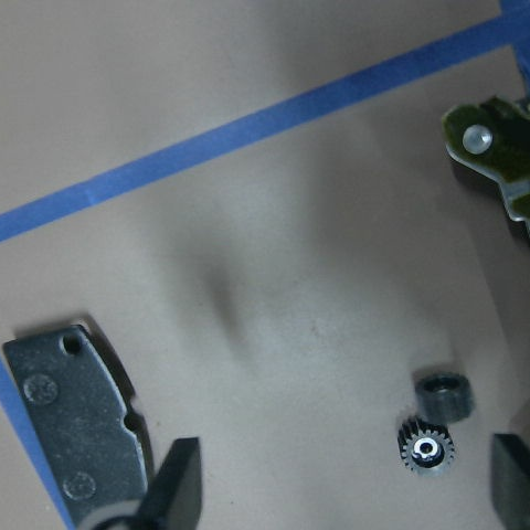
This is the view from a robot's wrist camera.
(1) What's the camera's distance to the toothed gear at pixel (426,446), in cm? Number only.
Solution: 21.0
(2) To grab the toothed gear at pixel (426,446), do I steer left or right?
Solution: right
